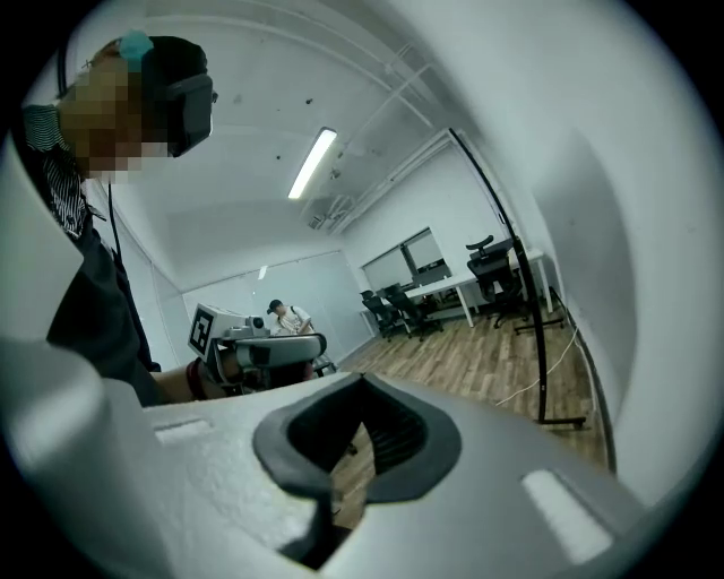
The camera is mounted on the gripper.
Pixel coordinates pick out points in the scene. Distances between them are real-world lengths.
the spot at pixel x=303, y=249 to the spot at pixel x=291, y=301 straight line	1.32 m
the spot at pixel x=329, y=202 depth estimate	4.15 m
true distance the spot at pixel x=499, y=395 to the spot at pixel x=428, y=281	2.51 m
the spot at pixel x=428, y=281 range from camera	3.34 m
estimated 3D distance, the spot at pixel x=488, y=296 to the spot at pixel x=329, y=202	4.06 m
